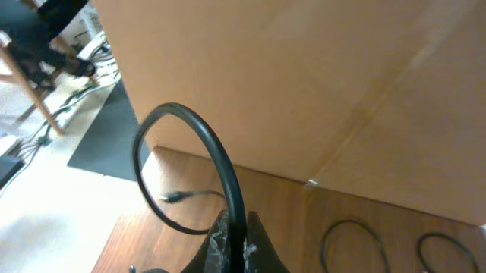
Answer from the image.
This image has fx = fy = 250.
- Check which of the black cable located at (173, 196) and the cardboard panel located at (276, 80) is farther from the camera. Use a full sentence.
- Between the black cable located at (173, 196) and the cardboard panel located at (276, 80), the one lying at greater depth is the black cable.
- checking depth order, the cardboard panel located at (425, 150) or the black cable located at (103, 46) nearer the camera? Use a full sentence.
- Of the cardboard panel located at (425, 150) and the black cable located at (103, 46), the shallower in depth is the cardboard panel.
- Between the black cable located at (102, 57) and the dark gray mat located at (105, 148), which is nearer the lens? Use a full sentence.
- In the comparison between the dark gray mat located at (105, 148) and the black cable located at (102, 57), the closer to the camera is the dark gray mat.
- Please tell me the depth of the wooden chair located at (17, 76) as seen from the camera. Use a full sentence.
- The z-distance from the camera to the wooden chair located at (17, 76) is 120.0 centimetres.
